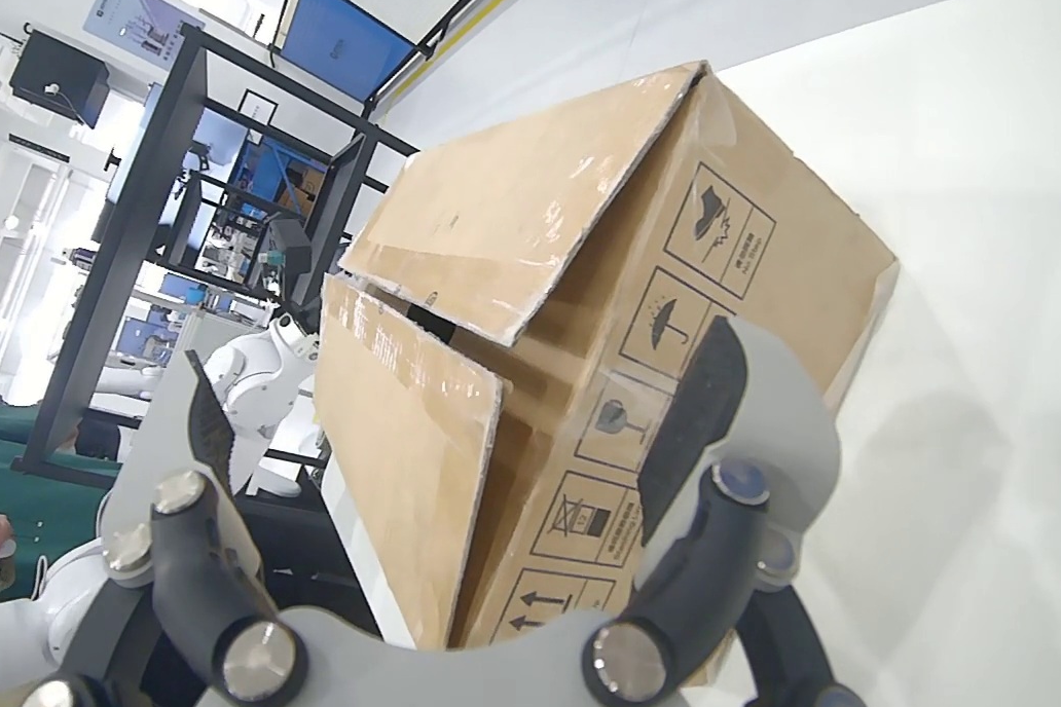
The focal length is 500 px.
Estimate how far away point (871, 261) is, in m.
0.23
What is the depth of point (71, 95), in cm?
279.3
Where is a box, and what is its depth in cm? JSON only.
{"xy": [572, 246], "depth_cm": 15.9}
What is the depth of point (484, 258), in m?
0.21
